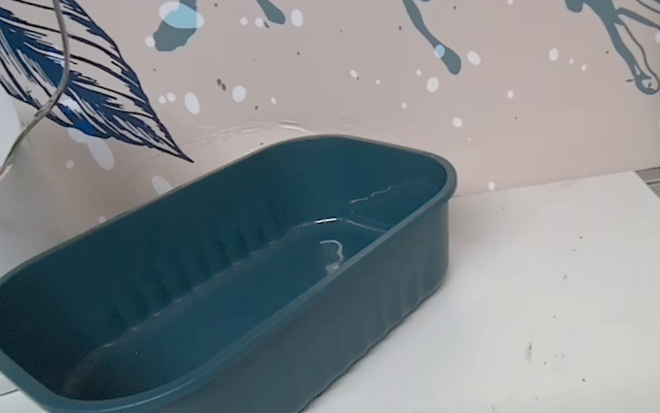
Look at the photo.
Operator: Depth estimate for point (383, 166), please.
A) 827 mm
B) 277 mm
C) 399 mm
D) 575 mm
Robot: C) 399 mm
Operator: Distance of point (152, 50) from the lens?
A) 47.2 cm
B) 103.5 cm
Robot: A) 47.2 cm
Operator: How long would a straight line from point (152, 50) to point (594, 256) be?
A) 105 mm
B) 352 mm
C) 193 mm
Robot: B) 352 mm
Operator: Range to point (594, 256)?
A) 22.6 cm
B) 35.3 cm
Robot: B) 35.3 cm
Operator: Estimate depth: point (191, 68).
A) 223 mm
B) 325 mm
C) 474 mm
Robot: C) 474 mm
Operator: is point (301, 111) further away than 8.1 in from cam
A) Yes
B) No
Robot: A) Yes
